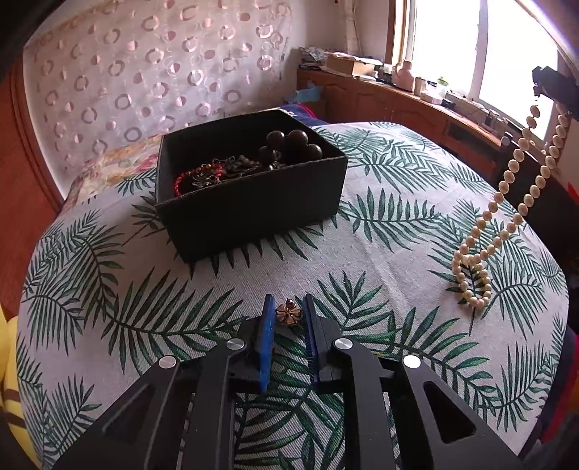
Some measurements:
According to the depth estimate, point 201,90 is 1.4m from the camera.
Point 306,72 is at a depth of 1.6m.
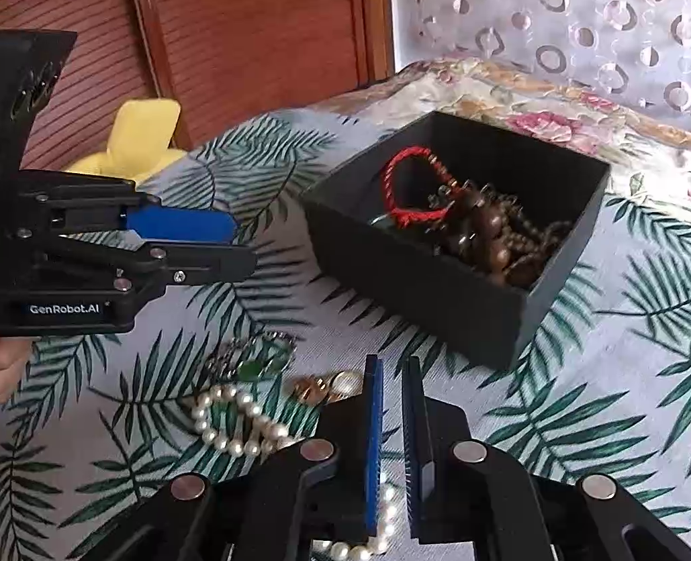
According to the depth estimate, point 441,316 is 0.2m from the camera.
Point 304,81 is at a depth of 1.1m.
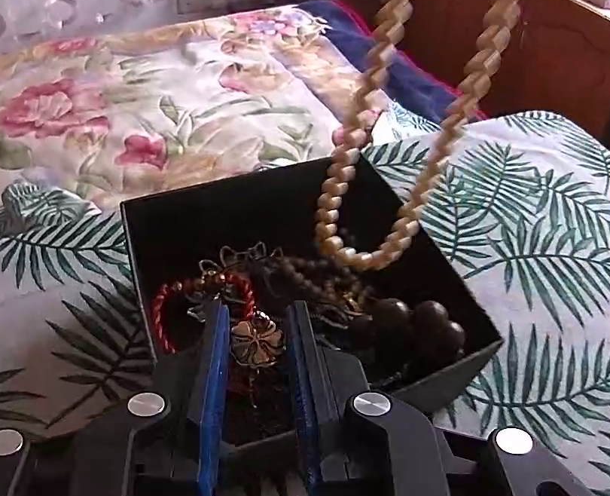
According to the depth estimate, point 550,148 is 0.4m from the camera.
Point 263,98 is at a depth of 0.9m.
